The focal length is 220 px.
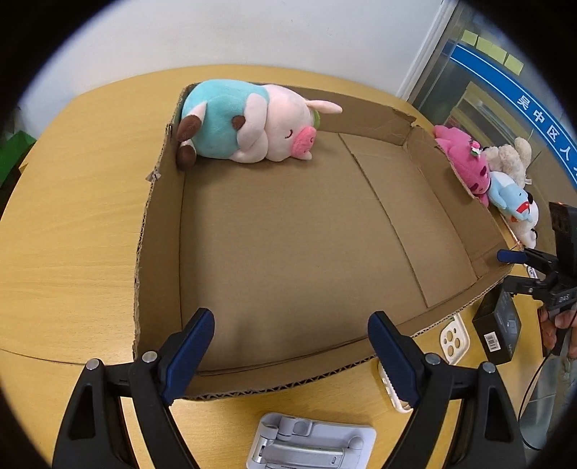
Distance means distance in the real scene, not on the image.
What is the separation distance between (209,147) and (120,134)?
0.742 ft

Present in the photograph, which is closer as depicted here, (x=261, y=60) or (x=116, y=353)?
(x=116, y=353)

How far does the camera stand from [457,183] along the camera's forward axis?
0.30m

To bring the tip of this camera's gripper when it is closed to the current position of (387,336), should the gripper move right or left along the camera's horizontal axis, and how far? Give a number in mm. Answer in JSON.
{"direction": "right", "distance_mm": 43}

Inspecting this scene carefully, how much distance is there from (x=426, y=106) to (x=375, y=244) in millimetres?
1003

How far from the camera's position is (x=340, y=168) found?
12.11 inches

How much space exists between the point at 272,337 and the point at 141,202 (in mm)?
203

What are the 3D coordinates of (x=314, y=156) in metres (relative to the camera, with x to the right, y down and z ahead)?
(0.037, -0.134, 0.306)

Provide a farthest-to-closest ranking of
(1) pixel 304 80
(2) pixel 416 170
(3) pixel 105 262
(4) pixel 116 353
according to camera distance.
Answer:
(1) pixel 304 80, (2) pixel 416 170, (3) pixel 105 262, (4) pixel 116 353

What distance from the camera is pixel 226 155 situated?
0.777 ft

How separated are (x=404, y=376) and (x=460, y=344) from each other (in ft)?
0.81

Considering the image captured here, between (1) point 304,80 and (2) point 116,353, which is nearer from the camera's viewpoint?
(2) point 116,353

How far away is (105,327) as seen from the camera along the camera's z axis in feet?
0.47

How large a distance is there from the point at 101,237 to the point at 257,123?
209 mm

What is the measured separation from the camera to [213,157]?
0.24 metres

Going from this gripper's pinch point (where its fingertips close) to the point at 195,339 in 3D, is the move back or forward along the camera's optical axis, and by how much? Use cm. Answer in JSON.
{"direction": "back", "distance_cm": 4.5}

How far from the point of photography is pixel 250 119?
0.20 m

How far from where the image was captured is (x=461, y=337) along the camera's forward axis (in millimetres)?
214

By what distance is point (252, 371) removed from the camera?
0.15 m

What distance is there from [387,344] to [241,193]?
8.23 inches

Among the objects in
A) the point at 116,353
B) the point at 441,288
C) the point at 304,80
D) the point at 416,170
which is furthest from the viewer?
the point at 304,80

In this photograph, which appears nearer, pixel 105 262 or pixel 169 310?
pixel 169 310

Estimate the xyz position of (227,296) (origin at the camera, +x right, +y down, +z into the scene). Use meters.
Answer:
(-0.053, 0.041, 0.184)

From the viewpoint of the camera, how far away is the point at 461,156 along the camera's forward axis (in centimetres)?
37.7

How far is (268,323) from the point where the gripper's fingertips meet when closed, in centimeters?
6.1

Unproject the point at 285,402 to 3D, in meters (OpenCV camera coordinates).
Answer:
(-0.003, 0.128, 0.153)

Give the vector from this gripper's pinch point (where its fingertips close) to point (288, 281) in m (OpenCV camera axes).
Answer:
(0.000, -0.004, 0.073)
